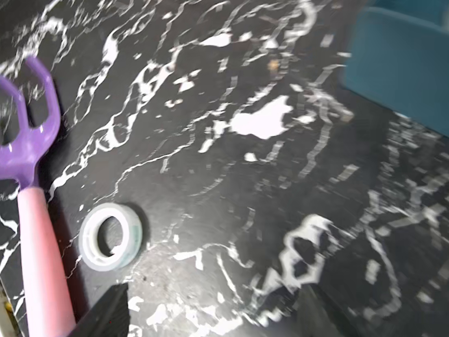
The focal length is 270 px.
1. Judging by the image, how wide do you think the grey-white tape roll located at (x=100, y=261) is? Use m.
0.043 metres.
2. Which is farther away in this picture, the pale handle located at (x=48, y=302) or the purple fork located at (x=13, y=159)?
The purple fork.
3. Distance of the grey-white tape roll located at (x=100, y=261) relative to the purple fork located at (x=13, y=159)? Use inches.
4.5 inches.
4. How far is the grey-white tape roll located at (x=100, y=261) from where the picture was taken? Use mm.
180 millimetres.
